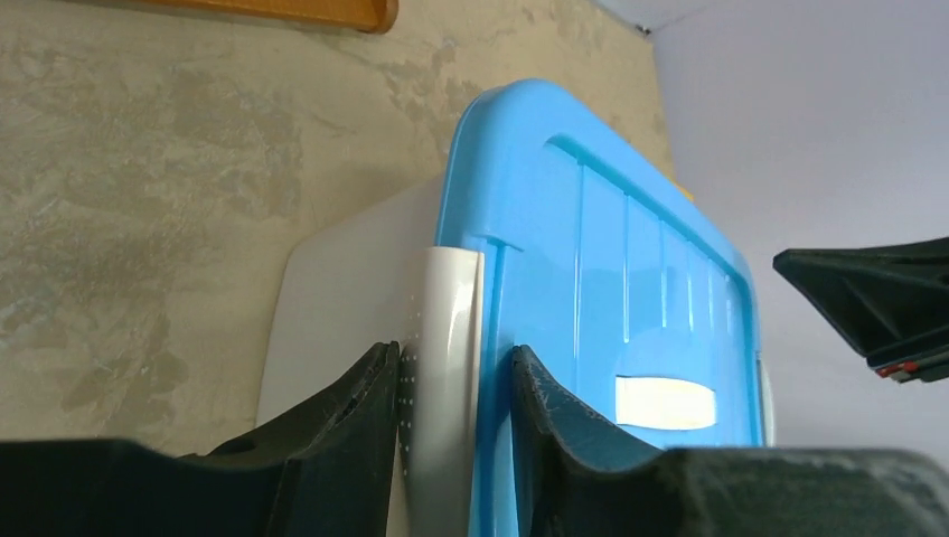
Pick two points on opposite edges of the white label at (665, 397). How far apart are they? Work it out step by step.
True size ≈ 2.4 cm
Edge pixels: (665, 378), (665, 429)
Size in pixels = 429 − 378 = 51 px
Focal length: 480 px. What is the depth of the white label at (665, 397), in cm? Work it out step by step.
Depth = focal length × true size ÷ size in pixels = 480 × 2.4 ÷ 51 = 22.6 cm
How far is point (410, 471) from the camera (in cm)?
12.1
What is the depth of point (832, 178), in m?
0.733
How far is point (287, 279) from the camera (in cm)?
27.8
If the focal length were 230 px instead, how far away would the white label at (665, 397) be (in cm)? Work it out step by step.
Depth = focal length × true size ÷ size in pixels = 230 × 2.4 ÷ 51 = 10.8 cm
